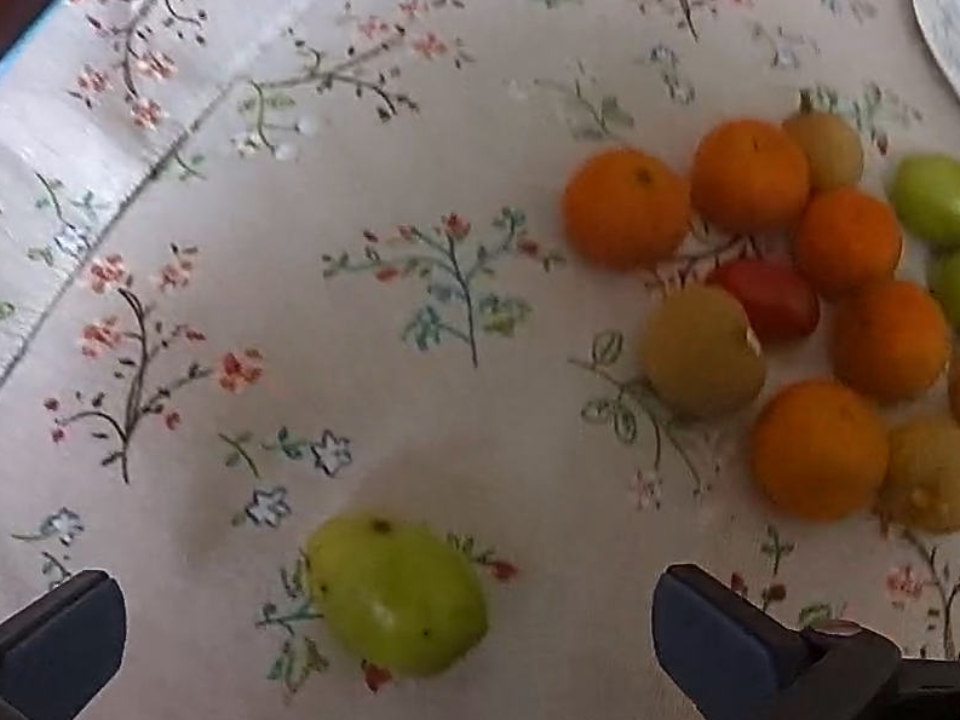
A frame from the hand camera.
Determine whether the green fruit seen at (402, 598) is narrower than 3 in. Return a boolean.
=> true
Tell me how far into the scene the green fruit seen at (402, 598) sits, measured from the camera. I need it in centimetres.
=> Close to 16.1 cm.
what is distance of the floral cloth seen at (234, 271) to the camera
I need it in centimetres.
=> I'd estimate 22.4 cm.
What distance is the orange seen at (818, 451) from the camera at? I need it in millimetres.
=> Somewhere near 181 mm.
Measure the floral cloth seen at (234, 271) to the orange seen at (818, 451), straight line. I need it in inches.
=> 5.7 in or so.
